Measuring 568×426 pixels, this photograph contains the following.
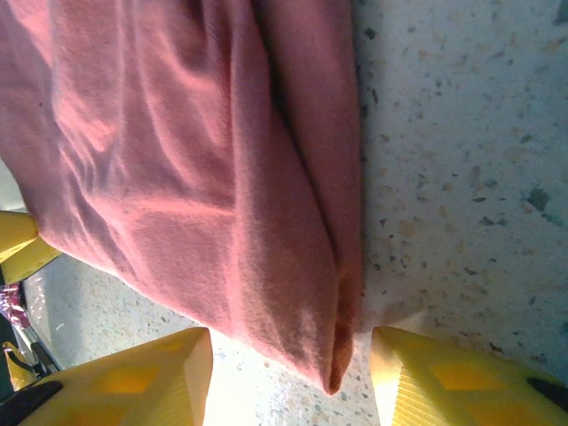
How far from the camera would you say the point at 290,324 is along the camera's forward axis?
0.090 meters

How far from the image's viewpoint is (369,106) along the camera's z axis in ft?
0.266

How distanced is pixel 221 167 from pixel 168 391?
2.17 inches

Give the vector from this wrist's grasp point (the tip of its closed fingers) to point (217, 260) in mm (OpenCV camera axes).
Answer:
(-23, -20, 20)

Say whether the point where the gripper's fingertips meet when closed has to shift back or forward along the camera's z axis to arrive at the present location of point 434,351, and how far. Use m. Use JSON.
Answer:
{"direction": "back", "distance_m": 0.019}

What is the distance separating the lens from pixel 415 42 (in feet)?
0.232

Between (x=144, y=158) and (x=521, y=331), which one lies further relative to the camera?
(x=144, y=158)

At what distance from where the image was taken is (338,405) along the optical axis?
0.115 meters

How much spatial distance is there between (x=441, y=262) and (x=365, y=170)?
0.028 m

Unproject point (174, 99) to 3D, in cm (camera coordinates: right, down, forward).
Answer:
(-2.8, -3.0, 8.8)

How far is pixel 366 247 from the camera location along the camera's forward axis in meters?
0.092

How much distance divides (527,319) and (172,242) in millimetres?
102

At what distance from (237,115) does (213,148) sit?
0.62 inches

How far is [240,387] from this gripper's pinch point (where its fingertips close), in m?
0.077

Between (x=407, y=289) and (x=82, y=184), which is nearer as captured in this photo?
(x=407, y=289)

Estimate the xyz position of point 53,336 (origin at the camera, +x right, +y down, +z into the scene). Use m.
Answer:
(-0.288, 0.150, 0.428)

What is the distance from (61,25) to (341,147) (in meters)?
0.098

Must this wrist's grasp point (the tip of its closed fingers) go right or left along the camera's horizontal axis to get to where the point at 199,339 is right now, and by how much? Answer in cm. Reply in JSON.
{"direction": "left", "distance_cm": 2.2}

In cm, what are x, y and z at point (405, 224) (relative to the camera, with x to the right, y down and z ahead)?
(2.9, 0.2, 8.3)

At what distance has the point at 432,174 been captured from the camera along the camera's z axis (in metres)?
0.076

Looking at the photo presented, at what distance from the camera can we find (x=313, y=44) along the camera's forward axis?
0.245ft

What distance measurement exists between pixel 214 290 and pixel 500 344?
8.3 cm

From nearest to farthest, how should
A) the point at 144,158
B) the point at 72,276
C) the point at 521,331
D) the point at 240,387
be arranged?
the point at 521,331
the point at 144,158
the point at 240,387
the point at 72,276

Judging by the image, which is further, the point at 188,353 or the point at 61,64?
the point at 61,64

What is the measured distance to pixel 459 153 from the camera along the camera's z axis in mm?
71

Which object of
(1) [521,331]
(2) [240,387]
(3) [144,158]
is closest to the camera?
(1) [521,331]

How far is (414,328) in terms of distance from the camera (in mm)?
88
